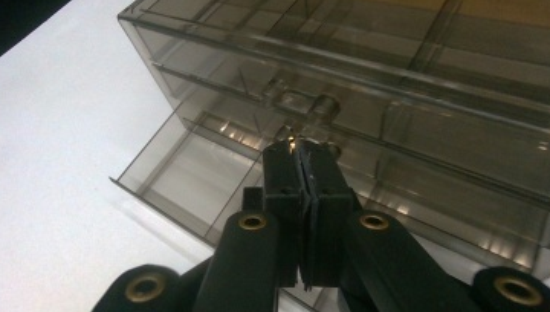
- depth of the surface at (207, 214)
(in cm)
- About 21.9 cm
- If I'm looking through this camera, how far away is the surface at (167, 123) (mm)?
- About 233 mm
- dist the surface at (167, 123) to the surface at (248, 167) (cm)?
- About 6.6 cm
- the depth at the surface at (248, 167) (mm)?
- About 232 mm
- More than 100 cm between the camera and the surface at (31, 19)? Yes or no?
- No
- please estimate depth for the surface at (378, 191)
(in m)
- About 0.178 m
